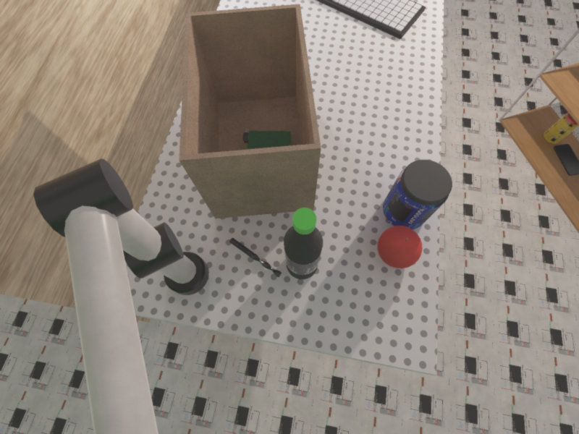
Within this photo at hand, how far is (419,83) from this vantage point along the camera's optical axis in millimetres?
784

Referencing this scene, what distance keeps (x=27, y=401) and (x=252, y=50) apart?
4.474 feet

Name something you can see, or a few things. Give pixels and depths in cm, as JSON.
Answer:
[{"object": "bottle", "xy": [302, 244], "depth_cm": 45.7}, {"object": "jar", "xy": [417, 194], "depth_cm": 53.3}]

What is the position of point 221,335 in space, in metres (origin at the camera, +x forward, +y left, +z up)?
(1.204, 0.251, -0.433)

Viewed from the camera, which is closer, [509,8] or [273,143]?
[273,143]

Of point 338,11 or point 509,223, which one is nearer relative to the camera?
point 338,11

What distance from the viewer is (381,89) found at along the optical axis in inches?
30.70

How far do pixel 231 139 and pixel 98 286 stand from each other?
50.9 cm

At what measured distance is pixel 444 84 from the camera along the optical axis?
1.623 metres

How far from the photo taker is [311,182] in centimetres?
55.6

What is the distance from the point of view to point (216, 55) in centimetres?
64.9

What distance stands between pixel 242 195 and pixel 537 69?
6.031ft

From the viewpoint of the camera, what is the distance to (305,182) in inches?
21.81

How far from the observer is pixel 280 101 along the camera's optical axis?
2.522 feet

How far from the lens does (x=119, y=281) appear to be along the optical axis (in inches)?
11.55

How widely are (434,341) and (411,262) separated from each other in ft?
0.465

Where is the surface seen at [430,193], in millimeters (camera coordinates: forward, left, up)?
(533, -228, 38)

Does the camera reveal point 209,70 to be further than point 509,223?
No
